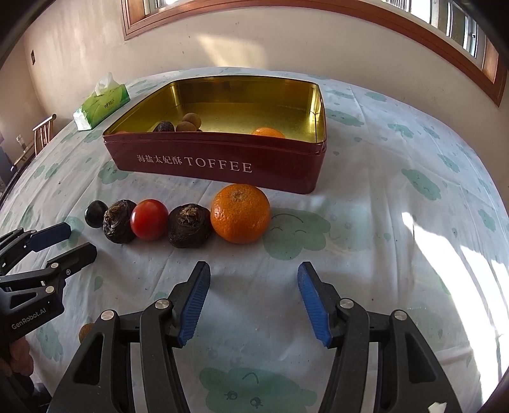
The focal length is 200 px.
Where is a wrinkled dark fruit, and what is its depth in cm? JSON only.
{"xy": [190, 225], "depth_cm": 12.7}
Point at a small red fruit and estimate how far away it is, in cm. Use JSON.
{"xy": [149, 217], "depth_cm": 12.4}
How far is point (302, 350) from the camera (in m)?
0.09
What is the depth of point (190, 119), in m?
0.21
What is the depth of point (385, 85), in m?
0.40
